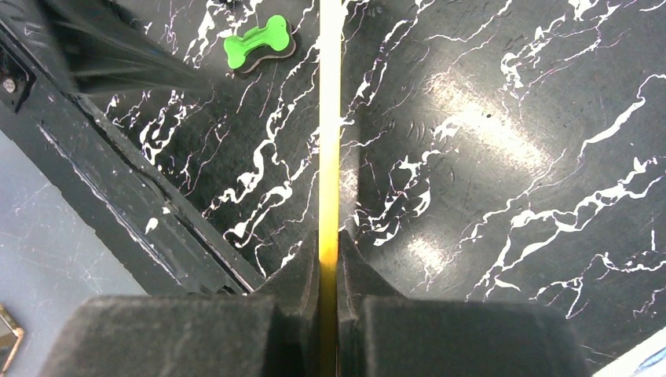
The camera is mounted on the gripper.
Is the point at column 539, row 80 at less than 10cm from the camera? no
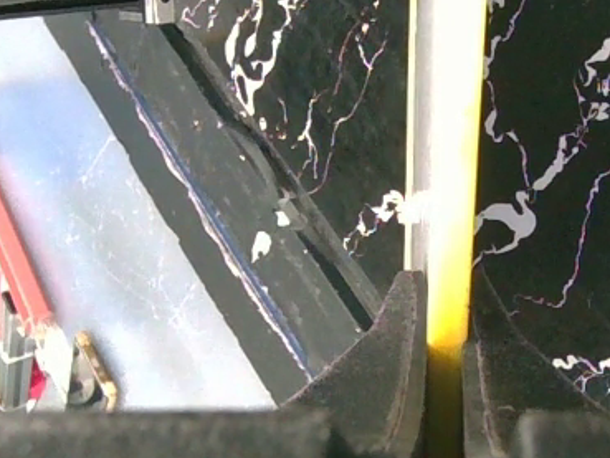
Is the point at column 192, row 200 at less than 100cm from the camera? yes
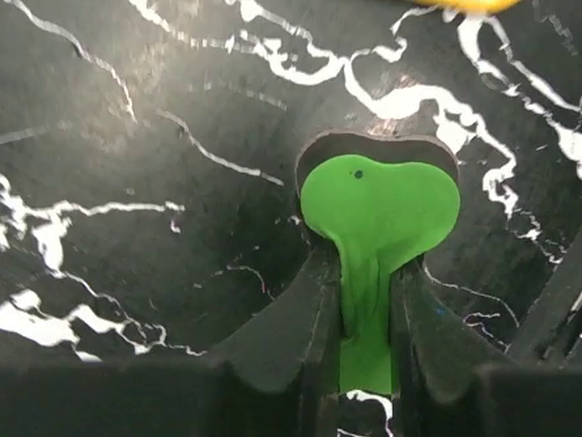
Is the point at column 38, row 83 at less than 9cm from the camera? no
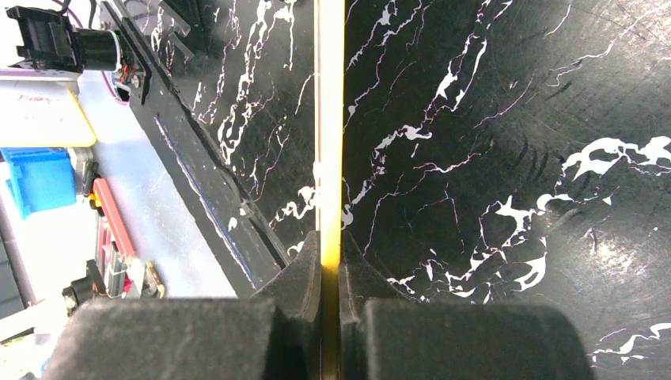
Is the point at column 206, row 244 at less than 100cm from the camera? yes
